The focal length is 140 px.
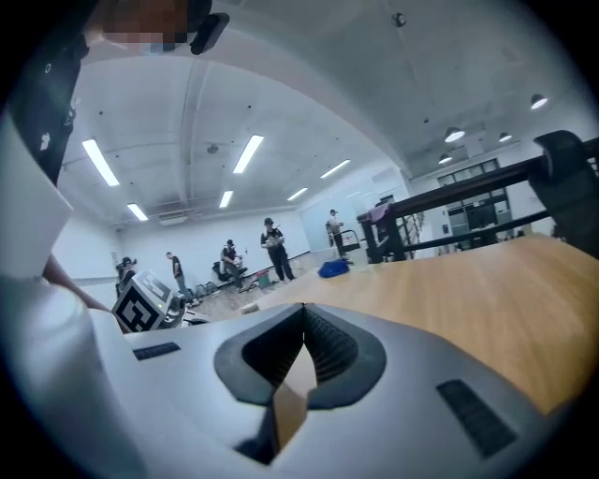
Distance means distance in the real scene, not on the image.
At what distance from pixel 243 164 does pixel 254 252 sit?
168.15 inches

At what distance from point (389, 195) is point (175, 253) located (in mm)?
8152

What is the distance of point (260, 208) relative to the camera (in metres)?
6.397

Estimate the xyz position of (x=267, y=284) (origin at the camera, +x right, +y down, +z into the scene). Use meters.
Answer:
(-0.947, 1.358, 3.621)

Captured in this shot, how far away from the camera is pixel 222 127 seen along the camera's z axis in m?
2.384

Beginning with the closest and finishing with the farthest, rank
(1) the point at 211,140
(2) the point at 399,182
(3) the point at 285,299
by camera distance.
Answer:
(3) the point at 285,299 → (1) the point at 211,140 → (2) the point at 399,182

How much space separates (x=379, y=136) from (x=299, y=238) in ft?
19.385

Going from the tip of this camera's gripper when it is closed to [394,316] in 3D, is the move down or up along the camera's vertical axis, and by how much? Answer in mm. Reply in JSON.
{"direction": "down", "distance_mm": 149}

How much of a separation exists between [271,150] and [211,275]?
4.995 meters

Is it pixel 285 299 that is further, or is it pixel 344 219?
pixel 344 219

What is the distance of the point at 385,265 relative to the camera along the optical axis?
636 mm

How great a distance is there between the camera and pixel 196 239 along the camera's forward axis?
4773 mm

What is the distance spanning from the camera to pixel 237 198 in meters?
5.753

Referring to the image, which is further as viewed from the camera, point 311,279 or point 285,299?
point 311,279

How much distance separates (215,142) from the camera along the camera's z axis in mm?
2705

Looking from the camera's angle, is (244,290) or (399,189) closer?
(244,290)

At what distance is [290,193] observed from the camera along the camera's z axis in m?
7.310

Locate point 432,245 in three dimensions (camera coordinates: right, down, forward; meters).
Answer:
(0.712, 0.061, 0.609)

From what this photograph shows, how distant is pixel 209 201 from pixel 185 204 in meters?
0.930

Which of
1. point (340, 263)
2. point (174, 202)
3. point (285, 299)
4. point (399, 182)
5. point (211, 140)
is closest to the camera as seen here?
point (285, 299)

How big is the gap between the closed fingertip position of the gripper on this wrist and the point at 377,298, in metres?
0.401

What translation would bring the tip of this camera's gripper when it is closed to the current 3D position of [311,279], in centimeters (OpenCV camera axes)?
(5.7, 20.4, 68.1)

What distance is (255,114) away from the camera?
2390mm

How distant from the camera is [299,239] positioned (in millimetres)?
7279

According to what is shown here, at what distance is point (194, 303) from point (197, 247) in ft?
7.452

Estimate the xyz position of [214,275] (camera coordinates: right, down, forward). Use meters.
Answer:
(-3.441, 1.617, 4.925)

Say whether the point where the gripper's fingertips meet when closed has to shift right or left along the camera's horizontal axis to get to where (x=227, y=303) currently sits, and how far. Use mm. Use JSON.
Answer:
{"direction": "left", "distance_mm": 1771}
